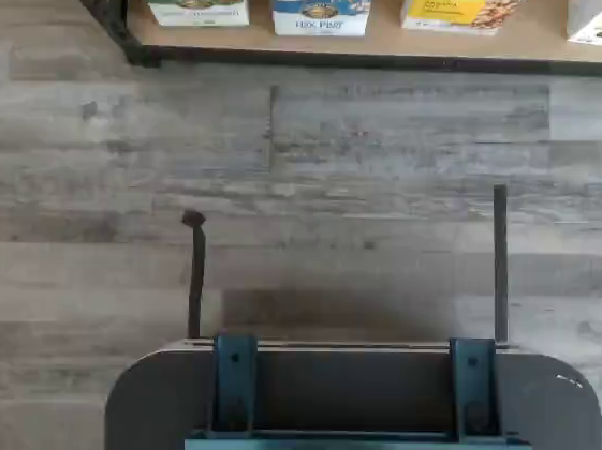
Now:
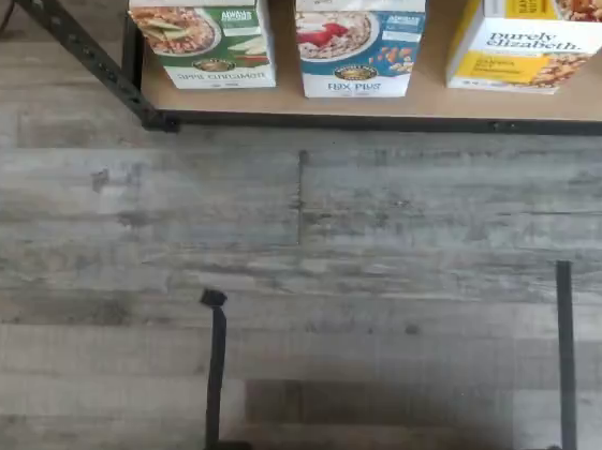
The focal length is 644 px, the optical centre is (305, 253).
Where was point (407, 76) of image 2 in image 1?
[365, 16]
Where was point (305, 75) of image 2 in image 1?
[275, 13]
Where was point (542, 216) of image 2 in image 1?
[483, 146]
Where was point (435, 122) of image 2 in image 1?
[390, 60]
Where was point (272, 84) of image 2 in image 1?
[245, 22]
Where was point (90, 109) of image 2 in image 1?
[78, 46]
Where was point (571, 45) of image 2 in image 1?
out of view
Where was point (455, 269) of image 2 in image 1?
[407, 192]
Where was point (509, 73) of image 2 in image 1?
[453, 14]
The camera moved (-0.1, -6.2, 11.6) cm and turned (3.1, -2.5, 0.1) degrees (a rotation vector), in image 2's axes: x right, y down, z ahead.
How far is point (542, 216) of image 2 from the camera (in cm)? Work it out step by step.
Same point in image 1: (483, 146)
Lens distortion: small
Corrected for the turn = (483, 146) rotated by (-3.1, 2.5, -0.1) degrees = (512, 180)
Parallax in y = 180 − 216 = -36 px
Pixels from centre = 180 − 253 = -73 px
Depth = (focal length × move down − pixels from centre × move ahead) / parallax = (644 × (-6.2) − (-73) × 11.6) / (-36) = (-3992.8 − (-846.8)) / (-36) = -3146 / (-36) = 87.4 cm
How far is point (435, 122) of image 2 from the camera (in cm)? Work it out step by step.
Same point in image 1: (390, 60)
Lens distortion: small
Corrected for the turn = (390, 60) rotated by (-3.1, 2.5, -0.1) degrees = (417, 96)
Parallax in y = 96 − 122 = -26 px
Pixels from centre = 96 − 253 = -157 px
Depth = (focal length × move down − pixels from centre × move ahead) / parallax = (644 × (-6.2) − (-157) × 11.6) / (-26) = (-3992.8 − (-1821.2)) / (-26) = -2171.6 / (-26) = 83.5 cm
